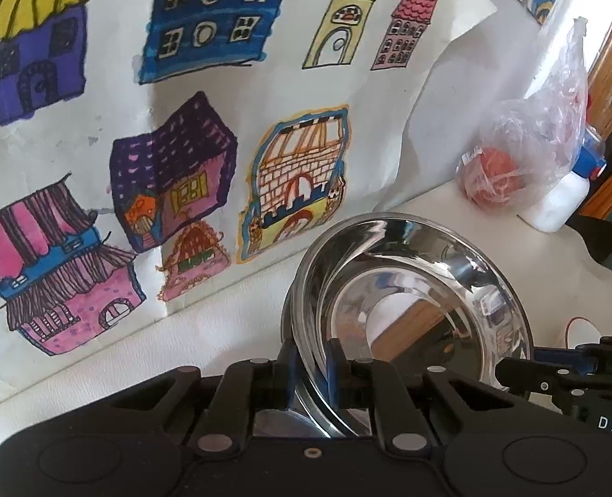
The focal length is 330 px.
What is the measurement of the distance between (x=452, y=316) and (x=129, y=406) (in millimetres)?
193

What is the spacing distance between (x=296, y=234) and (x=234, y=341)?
83 millimetres

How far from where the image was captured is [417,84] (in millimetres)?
207

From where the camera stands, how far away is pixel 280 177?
18.5 centimetres

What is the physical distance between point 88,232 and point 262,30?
0.108 m

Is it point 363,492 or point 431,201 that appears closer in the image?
point 363,492

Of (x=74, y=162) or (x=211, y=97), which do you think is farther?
(x=211, y=97)

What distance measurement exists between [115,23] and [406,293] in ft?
0.667

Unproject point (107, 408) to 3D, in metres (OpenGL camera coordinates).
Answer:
(-0.048, -0.037, -0.062)

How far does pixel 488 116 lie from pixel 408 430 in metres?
0.368

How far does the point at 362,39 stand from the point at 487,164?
0.258 m

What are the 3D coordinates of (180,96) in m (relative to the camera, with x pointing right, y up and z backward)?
(-0.047, 0.057, -0.109)

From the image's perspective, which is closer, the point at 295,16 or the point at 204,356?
the point at 295,16

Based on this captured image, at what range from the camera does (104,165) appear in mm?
105

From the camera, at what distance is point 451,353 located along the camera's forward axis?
0.190m

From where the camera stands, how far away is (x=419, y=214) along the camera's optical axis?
32.6 centimetres

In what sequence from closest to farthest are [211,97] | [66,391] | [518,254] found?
[211,97] → [66,391] → [518,254]

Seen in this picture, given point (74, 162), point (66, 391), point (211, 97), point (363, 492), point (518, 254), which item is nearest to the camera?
point (363, 492)

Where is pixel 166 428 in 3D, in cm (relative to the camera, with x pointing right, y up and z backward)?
(-3.1, -3.9, -6.1)

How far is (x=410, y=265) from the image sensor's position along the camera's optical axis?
208 mm

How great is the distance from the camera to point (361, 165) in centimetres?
22.9

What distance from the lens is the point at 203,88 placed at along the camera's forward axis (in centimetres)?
11.3

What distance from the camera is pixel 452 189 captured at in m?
0.371
